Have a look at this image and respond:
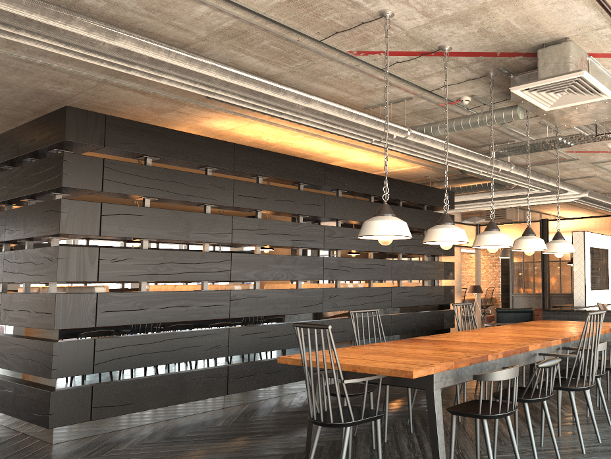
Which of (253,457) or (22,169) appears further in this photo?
(22,169)

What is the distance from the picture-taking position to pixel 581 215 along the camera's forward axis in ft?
45.5

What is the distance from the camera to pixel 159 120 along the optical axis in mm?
6987

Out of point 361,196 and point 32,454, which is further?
point 361,196

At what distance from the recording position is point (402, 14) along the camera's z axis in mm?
3774

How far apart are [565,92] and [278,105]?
2307 mm

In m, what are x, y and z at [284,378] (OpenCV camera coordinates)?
(-0.21, 1.67, 6.51)

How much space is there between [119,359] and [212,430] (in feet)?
3.38

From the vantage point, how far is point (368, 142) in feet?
19.0

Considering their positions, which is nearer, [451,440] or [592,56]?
[451,440]

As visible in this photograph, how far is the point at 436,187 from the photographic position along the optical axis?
9289 millimetres

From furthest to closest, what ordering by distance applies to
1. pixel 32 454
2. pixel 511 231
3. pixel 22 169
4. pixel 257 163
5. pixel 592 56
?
pixel 511 231 > pixel 257 163 > pixel 22 169 > pixel 32 454 > pixel 592 56

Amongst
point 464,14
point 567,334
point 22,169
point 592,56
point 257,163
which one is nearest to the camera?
point 464,14

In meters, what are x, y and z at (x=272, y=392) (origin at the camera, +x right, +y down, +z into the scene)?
(-0.33, 1.81, 6.47)

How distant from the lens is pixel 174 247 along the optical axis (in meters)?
17.9

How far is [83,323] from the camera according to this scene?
5.35 meters

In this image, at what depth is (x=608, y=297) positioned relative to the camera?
29.4 ft

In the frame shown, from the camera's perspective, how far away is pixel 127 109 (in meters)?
6.63

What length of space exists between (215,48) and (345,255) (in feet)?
19.6

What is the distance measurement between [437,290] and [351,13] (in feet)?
17.6

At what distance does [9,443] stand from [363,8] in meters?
4.44

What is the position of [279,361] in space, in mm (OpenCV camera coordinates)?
(-149, 852, 3767)

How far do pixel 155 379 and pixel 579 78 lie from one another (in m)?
4.55
